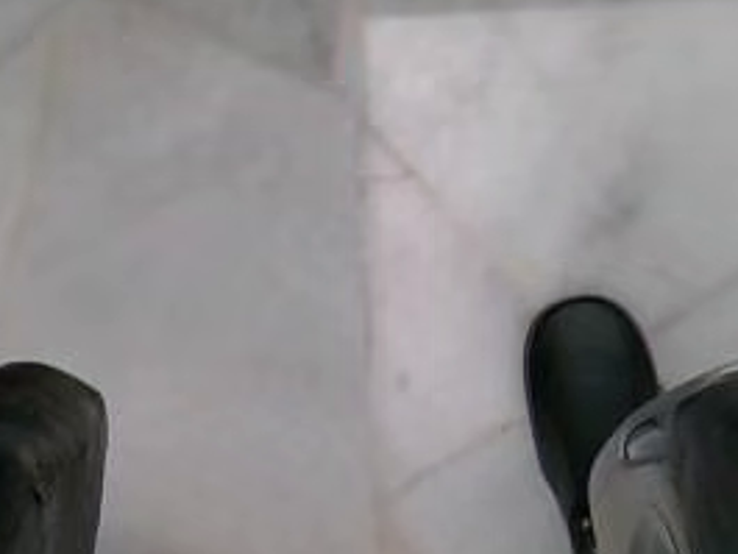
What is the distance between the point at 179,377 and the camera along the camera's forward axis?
66.1 cm

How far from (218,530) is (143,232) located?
0.181 metres

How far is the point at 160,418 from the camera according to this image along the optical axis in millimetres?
664

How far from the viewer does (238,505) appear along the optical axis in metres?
0.659

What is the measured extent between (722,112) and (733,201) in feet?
0.156

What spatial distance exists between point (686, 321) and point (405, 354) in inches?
6.07

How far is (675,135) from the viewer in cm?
62.0

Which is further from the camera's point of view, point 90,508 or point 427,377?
point 427,377

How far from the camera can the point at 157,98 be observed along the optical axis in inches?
25.90

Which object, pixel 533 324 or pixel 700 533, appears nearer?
pixel 700 533

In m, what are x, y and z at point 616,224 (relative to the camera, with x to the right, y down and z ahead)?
(0.134, -0.028, 0.626)

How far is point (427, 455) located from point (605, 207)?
6.66 inches

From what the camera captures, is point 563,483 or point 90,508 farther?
point 563,483

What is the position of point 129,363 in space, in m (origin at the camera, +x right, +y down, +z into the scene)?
(-0.142, 0.052, 0.665)

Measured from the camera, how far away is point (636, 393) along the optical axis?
59.9 centimetres

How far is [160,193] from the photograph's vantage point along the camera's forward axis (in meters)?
0.659

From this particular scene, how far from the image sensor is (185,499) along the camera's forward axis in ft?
2.177

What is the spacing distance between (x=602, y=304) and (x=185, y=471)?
25.9 cm

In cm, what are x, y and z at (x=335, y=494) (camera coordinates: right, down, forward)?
(-1.9, 12.6, 65.1)

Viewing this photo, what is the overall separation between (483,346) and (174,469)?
0.196 meters

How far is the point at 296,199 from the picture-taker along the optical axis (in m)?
0.648
